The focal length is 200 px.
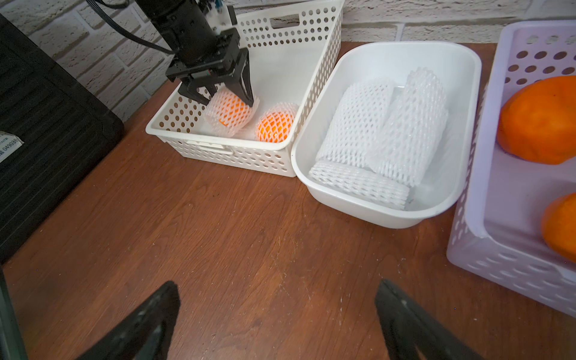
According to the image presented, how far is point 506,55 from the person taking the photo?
204 millimetres

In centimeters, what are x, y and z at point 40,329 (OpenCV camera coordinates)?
(-34.0, 20.5, 28.8)

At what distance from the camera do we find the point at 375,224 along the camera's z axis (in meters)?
0.23

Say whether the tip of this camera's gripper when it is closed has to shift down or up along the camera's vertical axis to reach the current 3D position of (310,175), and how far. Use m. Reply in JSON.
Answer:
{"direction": "up", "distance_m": 0.052}

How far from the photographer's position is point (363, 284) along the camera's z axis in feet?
0.68

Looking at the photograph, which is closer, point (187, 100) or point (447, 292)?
point (447, 292)

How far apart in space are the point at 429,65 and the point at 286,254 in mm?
310

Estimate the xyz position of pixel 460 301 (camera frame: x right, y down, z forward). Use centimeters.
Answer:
(16.4, 10.4, 18.1)

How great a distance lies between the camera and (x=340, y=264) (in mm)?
224

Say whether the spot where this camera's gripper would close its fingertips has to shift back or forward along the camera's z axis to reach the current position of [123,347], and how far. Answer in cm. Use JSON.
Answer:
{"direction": "back", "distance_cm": 3.3}

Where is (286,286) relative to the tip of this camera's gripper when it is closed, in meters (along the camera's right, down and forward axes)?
(0.009, 0.065, 0.133)

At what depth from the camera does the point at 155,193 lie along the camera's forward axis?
1.193ft

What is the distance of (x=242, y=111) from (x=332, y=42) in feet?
0.61

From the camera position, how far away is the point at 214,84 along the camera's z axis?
338mm

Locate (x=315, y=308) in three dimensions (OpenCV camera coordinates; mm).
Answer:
(39, 128, 210)

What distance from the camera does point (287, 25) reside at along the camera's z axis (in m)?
0.44

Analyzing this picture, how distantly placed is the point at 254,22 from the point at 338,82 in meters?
0.28

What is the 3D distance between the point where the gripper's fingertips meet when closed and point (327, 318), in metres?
0.14

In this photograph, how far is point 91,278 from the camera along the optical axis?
0.31 metres

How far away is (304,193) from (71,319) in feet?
1.20

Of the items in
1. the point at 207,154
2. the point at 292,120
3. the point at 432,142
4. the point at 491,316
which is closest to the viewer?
the point at 491,316

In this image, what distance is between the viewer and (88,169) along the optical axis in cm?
44.3

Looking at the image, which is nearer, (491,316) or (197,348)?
(491,316)

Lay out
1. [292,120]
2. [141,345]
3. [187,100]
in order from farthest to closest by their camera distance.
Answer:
[187,100] → [292,120] → [141,345]

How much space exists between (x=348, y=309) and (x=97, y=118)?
1.877 ft

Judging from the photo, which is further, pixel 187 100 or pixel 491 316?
pixel 187 100

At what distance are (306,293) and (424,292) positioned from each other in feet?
0.37
